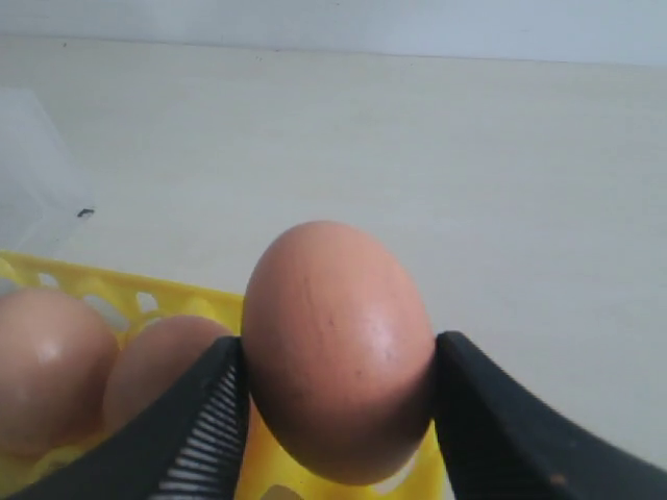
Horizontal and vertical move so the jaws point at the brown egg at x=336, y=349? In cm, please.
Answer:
left 0.1, then up 1.9
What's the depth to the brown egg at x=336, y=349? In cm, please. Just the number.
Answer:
9.6
